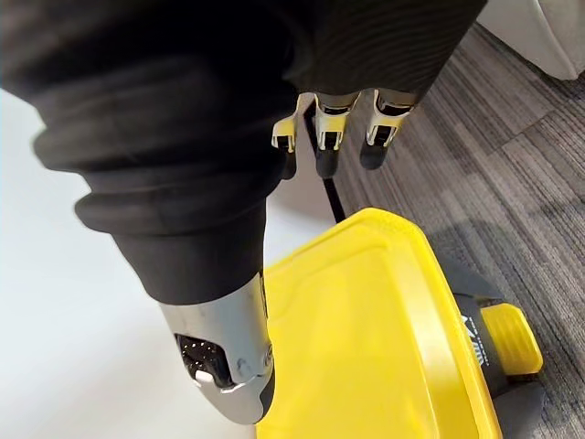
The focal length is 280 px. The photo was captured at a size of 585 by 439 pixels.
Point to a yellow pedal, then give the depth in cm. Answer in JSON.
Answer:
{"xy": [512, 339], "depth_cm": 45.3}

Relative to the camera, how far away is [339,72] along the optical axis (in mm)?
70

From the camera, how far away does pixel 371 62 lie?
6.9cm

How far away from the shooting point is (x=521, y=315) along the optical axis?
457 mm

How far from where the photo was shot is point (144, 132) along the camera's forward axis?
43mm

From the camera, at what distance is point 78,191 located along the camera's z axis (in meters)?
0.47

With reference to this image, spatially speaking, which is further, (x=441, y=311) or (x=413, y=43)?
(x=441, y=311)

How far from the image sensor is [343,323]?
0.30m

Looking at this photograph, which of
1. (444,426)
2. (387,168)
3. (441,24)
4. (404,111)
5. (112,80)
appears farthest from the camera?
(387,168)

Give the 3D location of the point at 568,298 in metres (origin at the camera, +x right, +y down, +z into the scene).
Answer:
(0.472, 0.116, 0.452)

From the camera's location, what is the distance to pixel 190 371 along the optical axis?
73 mm

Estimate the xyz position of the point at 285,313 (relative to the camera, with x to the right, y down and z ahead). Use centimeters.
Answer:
(-0.1, 11.3, 37.3)

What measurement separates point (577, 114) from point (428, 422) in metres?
0.61

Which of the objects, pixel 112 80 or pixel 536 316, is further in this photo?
pixel 536 316

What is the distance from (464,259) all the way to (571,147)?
0.885ft

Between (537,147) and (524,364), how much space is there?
0.40 m

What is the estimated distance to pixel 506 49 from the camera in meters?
0.59
